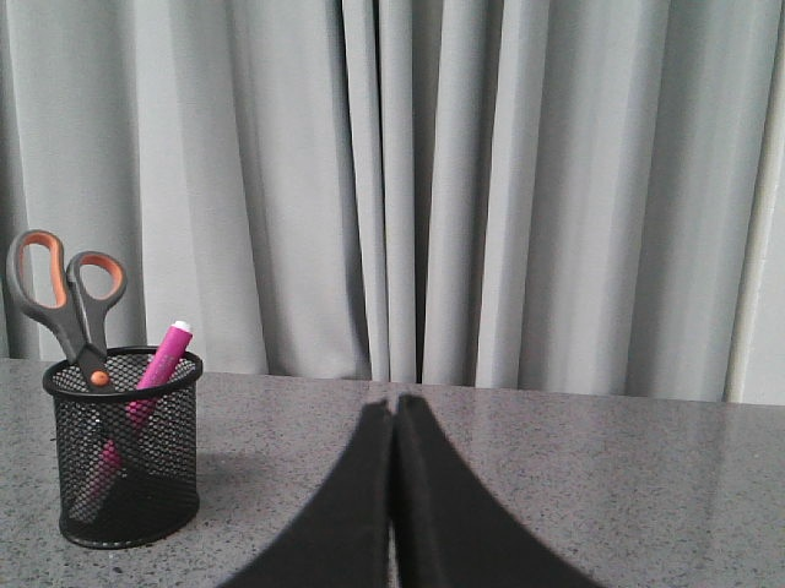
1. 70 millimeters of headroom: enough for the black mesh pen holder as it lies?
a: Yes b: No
b
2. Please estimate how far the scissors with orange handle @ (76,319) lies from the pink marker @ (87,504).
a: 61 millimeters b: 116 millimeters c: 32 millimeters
b
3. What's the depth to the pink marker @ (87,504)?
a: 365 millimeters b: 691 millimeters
a
